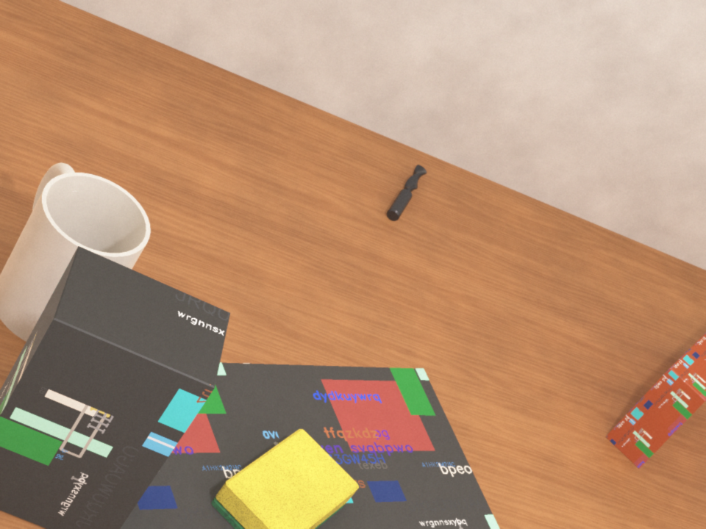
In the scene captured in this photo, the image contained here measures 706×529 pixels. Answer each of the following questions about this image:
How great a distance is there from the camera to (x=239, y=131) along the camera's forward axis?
4.357ft

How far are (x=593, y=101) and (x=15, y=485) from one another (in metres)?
0.70

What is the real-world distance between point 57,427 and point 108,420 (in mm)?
31

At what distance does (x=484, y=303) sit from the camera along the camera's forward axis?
1327mm

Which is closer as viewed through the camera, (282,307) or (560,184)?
(282,307)

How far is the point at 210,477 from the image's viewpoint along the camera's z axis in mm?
1040

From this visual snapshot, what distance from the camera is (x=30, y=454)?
906 mm

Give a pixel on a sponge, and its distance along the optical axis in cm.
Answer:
[286, 488], 103.0 cm

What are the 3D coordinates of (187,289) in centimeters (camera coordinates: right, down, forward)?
(-12.3, 1.8, 115.8)

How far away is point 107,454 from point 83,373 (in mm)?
64

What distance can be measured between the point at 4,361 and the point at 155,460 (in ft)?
0.57

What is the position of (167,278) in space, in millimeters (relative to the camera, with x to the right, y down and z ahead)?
(-137, 10, 1156)

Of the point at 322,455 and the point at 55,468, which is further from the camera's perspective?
the point at 322,455

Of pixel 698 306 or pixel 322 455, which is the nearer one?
pixel 322 455

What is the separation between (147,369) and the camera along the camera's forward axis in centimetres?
85.6

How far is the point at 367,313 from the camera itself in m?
1.24

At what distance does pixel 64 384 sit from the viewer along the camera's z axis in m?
0.87

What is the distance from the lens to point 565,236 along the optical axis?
4.801 feet
